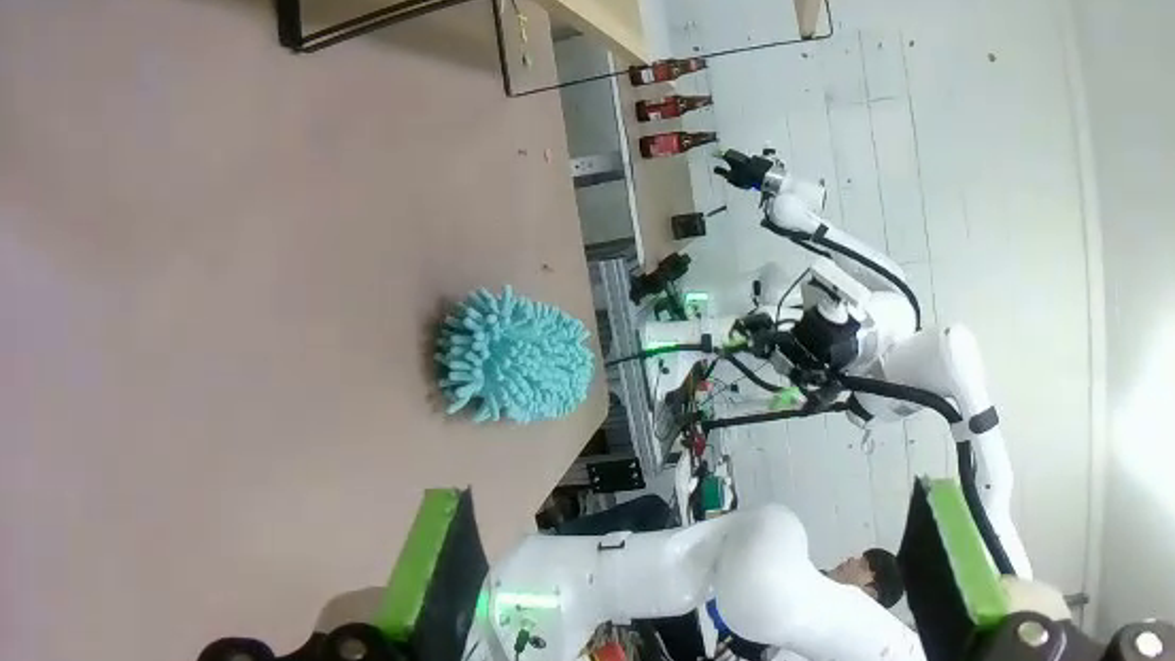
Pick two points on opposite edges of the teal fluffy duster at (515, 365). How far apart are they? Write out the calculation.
Physical size ~ 10.4 cm
Endpoints: (515, 294), (515, 419)
Apparent size = 419 - 294 = 125 px
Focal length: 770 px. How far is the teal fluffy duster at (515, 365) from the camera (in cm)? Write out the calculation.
Distance = focal length * physical size / apparent size = 770 * 10.4 / 125 = 64.1 cm
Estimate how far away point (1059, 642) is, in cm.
8.4
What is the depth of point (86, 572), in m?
0.231
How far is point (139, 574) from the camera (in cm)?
26.0
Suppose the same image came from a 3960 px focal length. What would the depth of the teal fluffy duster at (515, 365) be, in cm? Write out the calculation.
Distance = focal length * physical size / apparent size = 3960 * 10.4 / 125 = 329.5 cm
